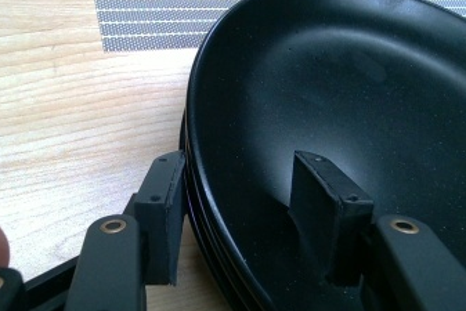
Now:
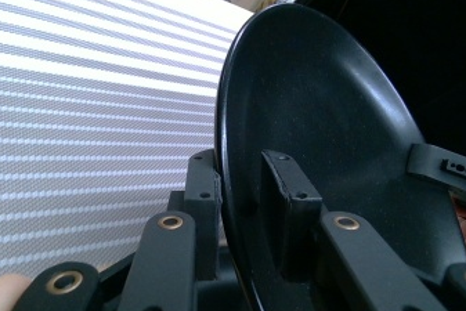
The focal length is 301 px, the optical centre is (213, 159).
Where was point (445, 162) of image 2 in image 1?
moved
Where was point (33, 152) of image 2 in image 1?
out of view
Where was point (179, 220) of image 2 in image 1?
on the gripper
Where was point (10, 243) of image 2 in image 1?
[139, 25]
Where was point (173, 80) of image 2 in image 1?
out of view
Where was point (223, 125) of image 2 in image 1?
moved
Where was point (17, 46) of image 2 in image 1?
out of view
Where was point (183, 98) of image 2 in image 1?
out of view
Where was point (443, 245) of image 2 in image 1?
out of view
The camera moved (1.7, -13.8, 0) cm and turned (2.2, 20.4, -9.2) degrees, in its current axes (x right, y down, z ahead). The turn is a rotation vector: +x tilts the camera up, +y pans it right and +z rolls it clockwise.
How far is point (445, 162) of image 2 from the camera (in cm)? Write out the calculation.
Match in image 1: it moved, so can't triangulate
Depth by eye ≈ 20.4 cm
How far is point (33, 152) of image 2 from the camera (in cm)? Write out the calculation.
Match in image 1: out of view, so can't triangulate
Depth by eye ≈ 19.9 cm
